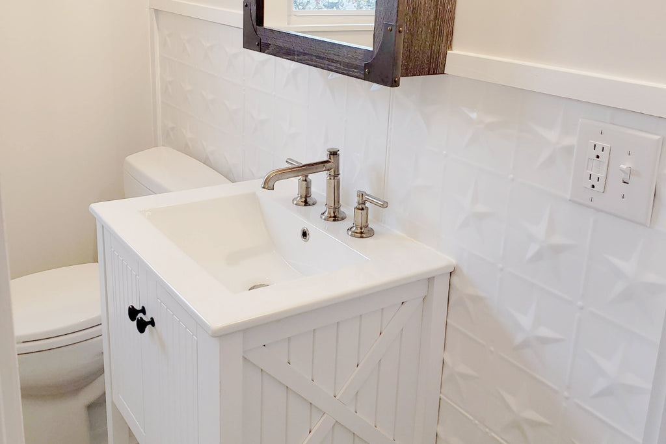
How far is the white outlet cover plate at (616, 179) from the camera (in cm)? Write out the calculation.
Opposite edges: (623, 126), (608, 213)
Actual size ≈ 11.8 cm
Apparent size = √((623 − 608)² + (213 − 126)²) = 88 px
Focal length ≈ 710 px
Depth = focal length × actual size / apparent size = 710 × 11.8 / 88 = 95.2 cm
